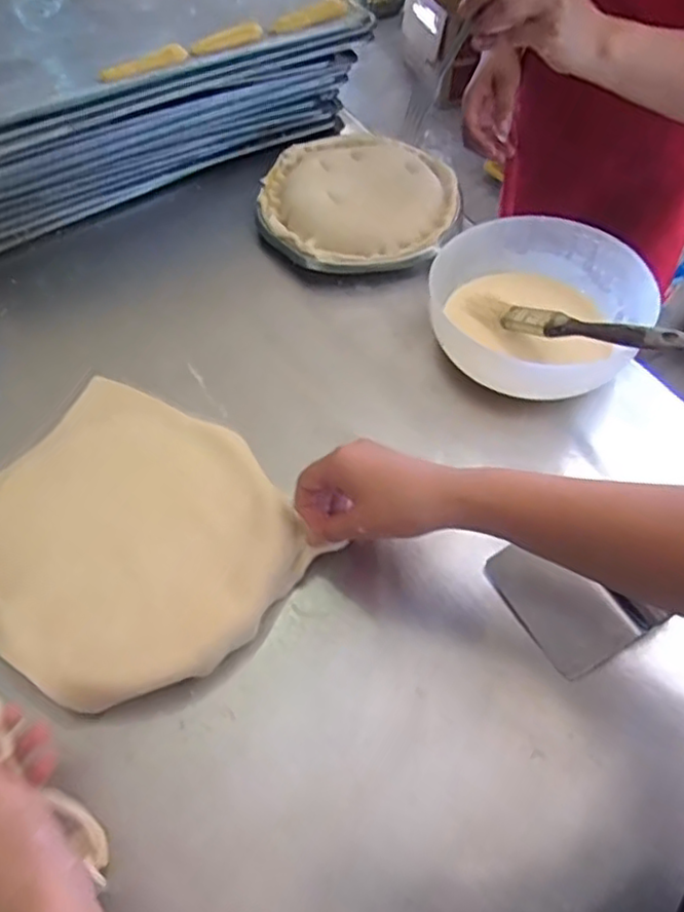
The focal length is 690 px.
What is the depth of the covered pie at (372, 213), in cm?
69.5
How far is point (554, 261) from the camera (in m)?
0.55
